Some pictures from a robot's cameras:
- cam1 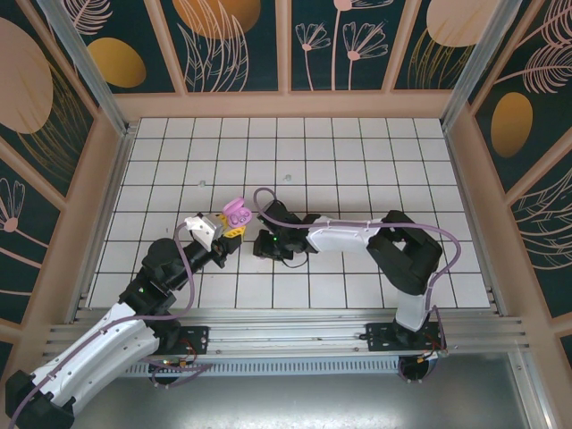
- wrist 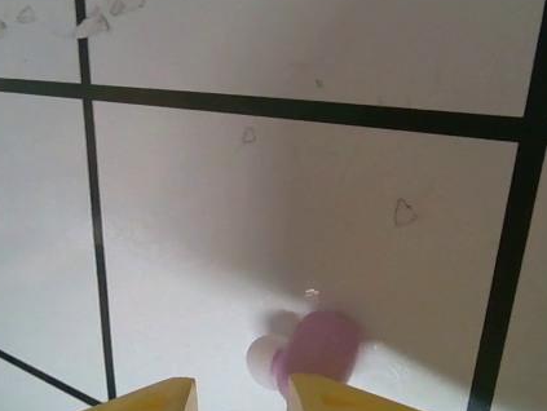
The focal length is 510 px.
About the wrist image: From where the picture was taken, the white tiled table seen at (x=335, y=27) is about 93mm away.
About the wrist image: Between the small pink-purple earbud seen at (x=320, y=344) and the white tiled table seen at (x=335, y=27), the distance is 61mm.
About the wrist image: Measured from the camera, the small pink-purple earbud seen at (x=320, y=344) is 104mm away.
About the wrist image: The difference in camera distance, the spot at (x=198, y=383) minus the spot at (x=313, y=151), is 33mm.
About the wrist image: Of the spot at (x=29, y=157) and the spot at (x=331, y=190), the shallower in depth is the spot at (x=331, y=190).
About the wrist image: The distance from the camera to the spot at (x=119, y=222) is 133mm.
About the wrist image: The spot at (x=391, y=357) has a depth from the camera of 105mm.
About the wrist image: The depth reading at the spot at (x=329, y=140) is 99mm.
